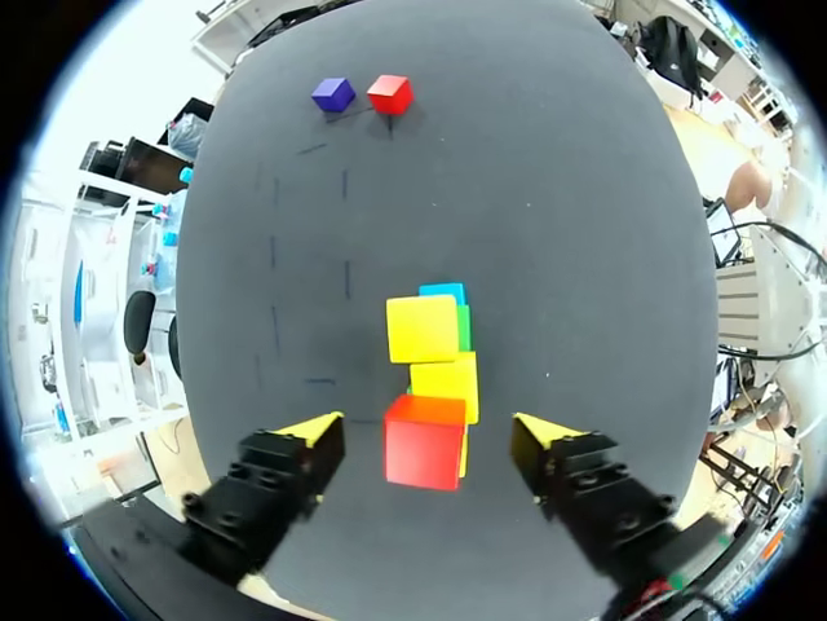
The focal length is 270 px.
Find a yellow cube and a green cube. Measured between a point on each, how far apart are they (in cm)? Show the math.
Yellow cube: pixel (423, 324), depth ≈ 12.2 cm
Green cube: pixel (467, 346), depth ≈ 15.3 cm
Gap in the image plane ≈ 2.8 cm
Depth gap = 15.3 - 12.2 = 3.1 cm
Straight-line distance = √(gap in the image plane² + depth gap²) = √(2.8² + 3.1²) = 4.2 cm
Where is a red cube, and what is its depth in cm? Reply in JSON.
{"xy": [392, 96], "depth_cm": 18.4}
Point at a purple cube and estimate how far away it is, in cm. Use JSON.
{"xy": [334, 93], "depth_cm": 19.5}
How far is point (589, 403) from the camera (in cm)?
19.1
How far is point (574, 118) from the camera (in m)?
0.186
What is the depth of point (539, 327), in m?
0.198
